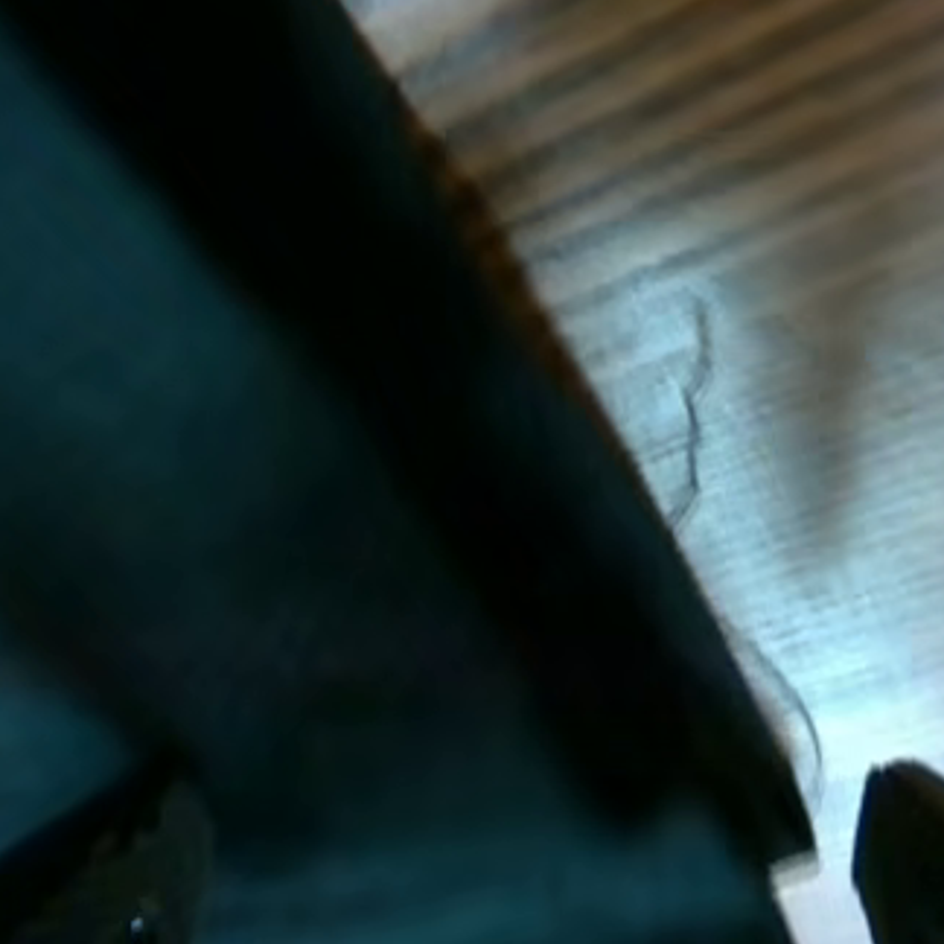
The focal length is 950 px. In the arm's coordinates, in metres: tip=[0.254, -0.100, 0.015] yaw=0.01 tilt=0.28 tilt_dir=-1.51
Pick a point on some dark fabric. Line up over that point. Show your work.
Dark fabric: at (109, 470)
Spot straight below the gripper: (527, 637)
Offset right in the picture ≈ -0.042 m
Offset up in the picture ≈ 0.026 m
Picture right, in the arm's axes = (cos(yaw), sin(yaw)) = (cos(0.01), sin(0.01)) = (1.000, 0.010)
Picture up, in the arm's axes = (-sin(yaw), cos(yaw)) = (-0.010, 1.000)
Move = offset right × picture right + offset up × picture up = -0.042 × (1.000, 0.010) + 0.026 × (-0.010, 1.000) = (-0.042, 0.026) m
New position = tip + move = (0.254, -0.100) + (-0.042, 0.026) = (0.212, -0.074) m
Distance to move = √((-0.042)² + 0.026²) = 0.049 m
Lined up before the move (within 0.02 m)? 0.049 ≥ 0.02, so no
